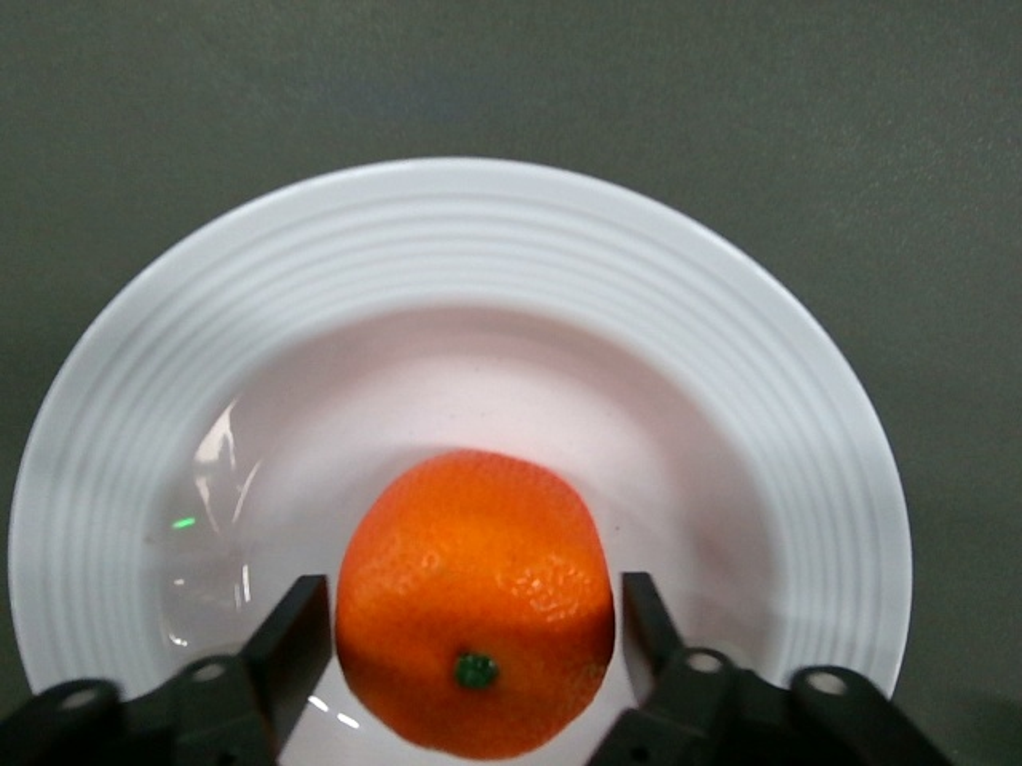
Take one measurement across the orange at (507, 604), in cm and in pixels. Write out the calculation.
True size ≈ 5.9 cm
Opposite edges: (337, 604), (612, 604)
Apparent size = 612 − 337 = 275 px
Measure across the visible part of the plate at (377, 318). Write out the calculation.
True size ≈ 19.6 cm
Opposite edges: (33, 426), (880, 424)
Apparent size = √((880 − 33)² + (426 − 424)²) = 847 px
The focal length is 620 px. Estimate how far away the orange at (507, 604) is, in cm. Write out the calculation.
Depth = focal length × true size ÷ apparent size = 620 × 5.9 ÷ 275 = 13.3 cm
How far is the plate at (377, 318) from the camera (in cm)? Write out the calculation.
Depth = focal length × true size ÷ apparent size = 620 × 19.6 ÷ 847 = 14.3 cm
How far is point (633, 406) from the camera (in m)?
0.162
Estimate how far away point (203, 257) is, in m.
0.135
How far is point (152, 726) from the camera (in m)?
0.102
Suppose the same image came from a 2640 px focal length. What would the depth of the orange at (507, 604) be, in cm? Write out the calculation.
Depth = focal length × true size ÷ apparent size = 2640 × 5.9 ÷ 275 = 56.6 cm
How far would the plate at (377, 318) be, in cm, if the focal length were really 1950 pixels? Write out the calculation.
Depth = focal length × true size ÷ apparent size = 1950 × 19.6 ÷ 847 = 45.1 cm
